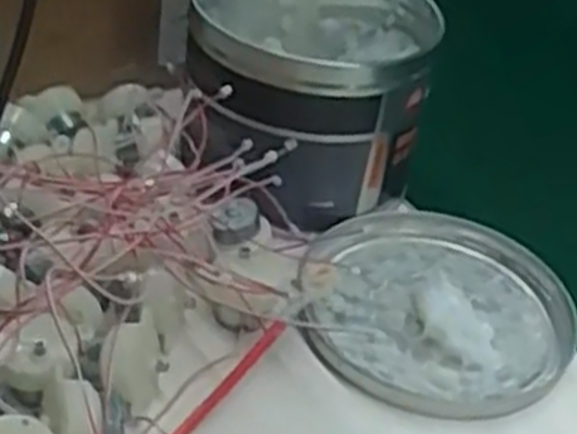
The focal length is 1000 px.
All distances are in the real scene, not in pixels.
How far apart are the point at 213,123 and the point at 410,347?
0.456ft

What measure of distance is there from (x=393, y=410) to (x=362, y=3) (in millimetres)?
240

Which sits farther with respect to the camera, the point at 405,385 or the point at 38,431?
the point at 405,385

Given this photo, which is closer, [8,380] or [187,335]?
[8,380]

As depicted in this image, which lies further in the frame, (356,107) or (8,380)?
(356,107)

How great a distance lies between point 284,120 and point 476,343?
13.5 cm

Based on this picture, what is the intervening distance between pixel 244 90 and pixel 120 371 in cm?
13.9

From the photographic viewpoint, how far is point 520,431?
1.395ft

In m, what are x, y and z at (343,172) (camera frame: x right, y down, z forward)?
(0.027, -0.022, 0.491)

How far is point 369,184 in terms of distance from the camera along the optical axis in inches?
19.89

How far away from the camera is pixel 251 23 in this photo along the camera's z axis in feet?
1.854

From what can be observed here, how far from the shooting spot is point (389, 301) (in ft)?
1.582

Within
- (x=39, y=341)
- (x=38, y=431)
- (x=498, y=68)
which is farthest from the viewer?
(x=498, y=68)

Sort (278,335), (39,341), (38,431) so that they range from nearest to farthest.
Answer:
1. (38,431)
2. (39,341)
3. (278,335)

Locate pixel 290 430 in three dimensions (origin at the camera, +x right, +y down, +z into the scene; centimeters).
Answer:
(0.1, 8.7, 40.8)

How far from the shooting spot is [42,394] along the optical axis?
0.383 m

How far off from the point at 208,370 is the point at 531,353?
0.501 ft

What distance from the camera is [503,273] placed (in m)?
0.509

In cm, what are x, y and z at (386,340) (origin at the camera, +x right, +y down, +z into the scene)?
(4.5, 5.7, 45.9)

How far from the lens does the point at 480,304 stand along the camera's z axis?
1.600 ft

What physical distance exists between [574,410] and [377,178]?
0.148 meters

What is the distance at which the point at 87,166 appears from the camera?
454mm

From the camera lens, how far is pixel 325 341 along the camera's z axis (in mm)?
440
